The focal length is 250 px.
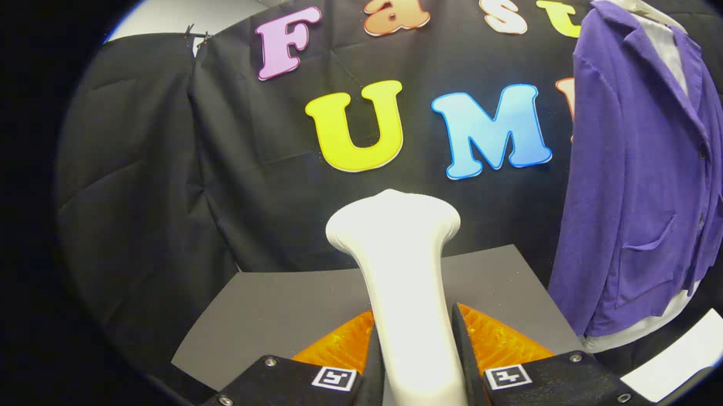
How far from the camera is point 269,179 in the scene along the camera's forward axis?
0.81 m

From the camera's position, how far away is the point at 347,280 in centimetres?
38.0

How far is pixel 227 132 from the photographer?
0.77m

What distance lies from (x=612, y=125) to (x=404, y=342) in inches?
12.19

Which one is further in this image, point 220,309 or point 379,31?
point 379,31

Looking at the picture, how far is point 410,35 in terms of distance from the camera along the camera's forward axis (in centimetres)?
63.1

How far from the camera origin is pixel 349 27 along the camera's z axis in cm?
65.0

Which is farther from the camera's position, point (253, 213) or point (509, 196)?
point (253, 213)

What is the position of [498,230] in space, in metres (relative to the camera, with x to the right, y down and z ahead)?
(0.446, 0.109, 0.745)

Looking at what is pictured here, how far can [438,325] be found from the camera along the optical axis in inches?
4.05

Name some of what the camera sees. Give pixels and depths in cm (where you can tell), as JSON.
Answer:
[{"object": "white sheet", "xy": [680, 365]}, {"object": "white garment steamer", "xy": [401, 275], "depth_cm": 12.6}, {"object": "grey tabletop", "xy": [282, 306], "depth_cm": 34.2}, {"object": "purple jacket", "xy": [642, 175]}, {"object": "black cloth wall", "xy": [150, 167]}]

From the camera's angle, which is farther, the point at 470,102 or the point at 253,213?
the point at 253,213

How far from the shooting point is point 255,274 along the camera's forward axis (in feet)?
1.49

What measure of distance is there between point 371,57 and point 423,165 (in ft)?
1.41

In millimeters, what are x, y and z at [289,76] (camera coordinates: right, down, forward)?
(-264, -464, 718)

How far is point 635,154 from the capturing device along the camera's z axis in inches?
5.72

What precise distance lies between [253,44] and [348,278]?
945 mm

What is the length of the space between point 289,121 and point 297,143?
90 millimetres
